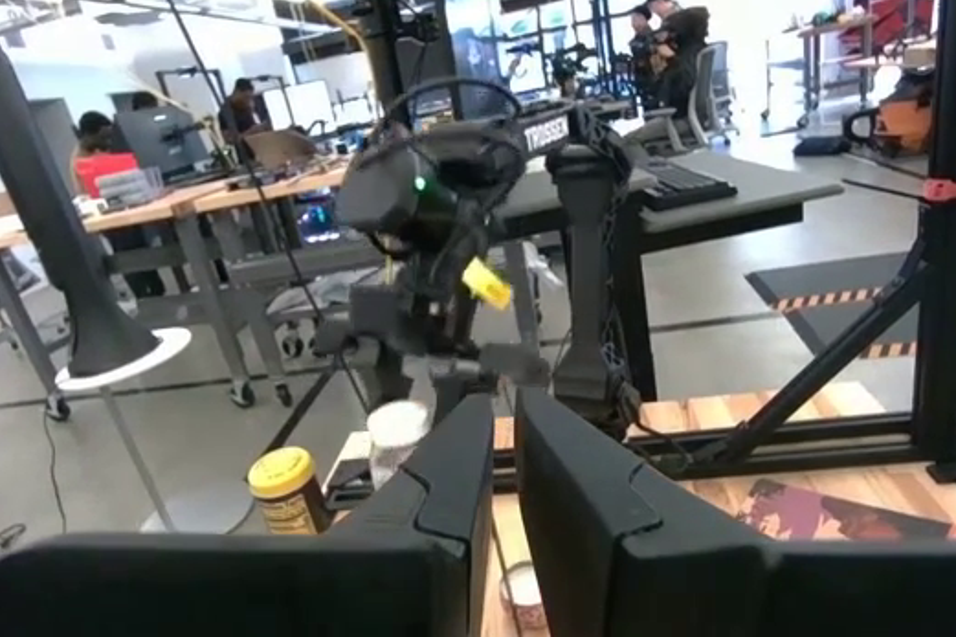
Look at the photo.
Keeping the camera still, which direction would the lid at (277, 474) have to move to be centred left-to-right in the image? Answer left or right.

right

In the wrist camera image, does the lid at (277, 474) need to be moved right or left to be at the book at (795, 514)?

right

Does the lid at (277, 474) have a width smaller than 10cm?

yes

